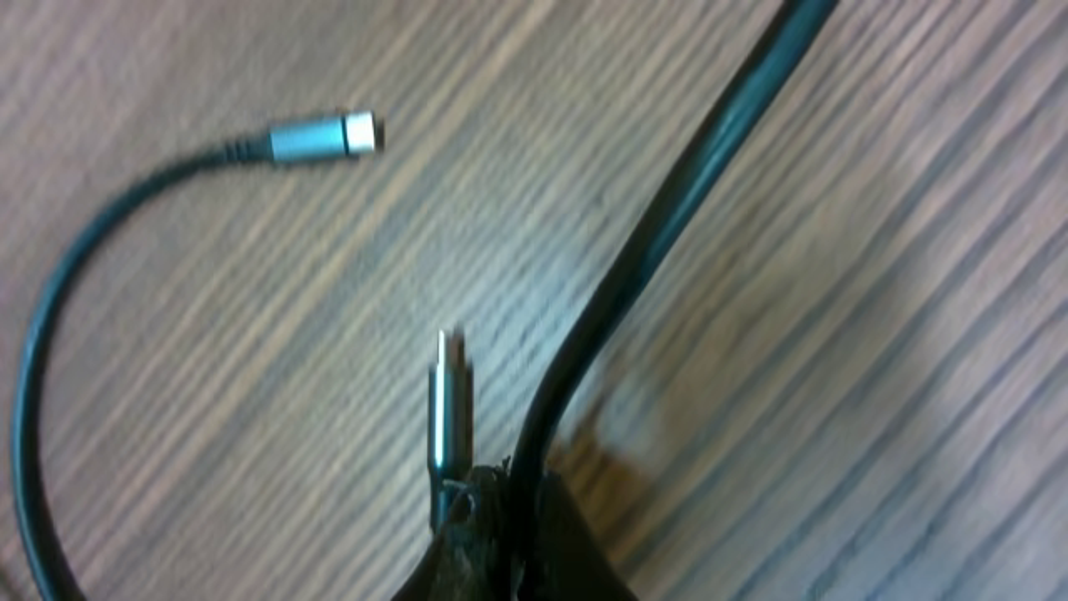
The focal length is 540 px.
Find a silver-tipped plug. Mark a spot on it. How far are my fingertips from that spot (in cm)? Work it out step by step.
Where the fingertips would meet: at (528, 497), depth ≈ 9.5 cm
Silver-tipped plug: at (451, 408), depth ≈ 12.5 cm
Ahead = object depth - fingertip depth = 12.5 - 9.5 = 3.0 cm
Right of the fingertips ≈ -1.8 cm
Down from the fingertips ≈ -0.9 cm
Straight-line distance = √(ahead² + right² + down²) = √(3.0² + (-1.8)² + (-0.9)²) = 3.6 cm
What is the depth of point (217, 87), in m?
0.152
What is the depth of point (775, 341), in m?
0.114
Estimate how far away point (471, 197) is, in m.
0.132
